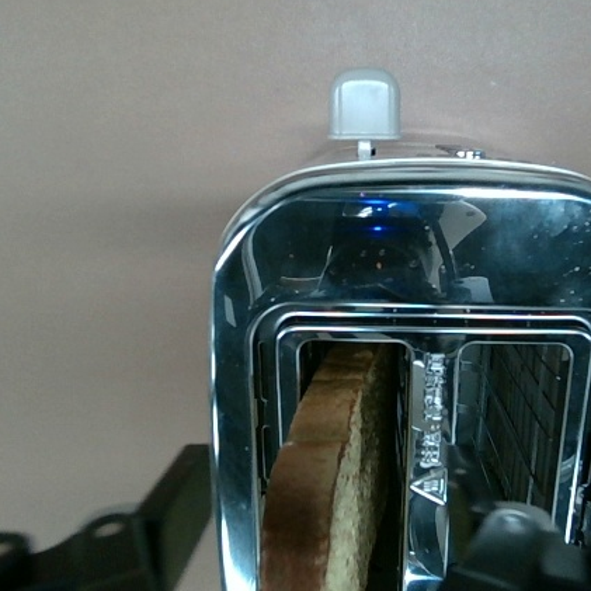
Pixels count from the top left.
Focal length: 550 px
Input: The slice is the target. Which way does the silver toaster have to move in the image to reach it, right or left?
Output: left
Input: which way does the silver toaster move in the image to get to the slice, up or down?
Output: down
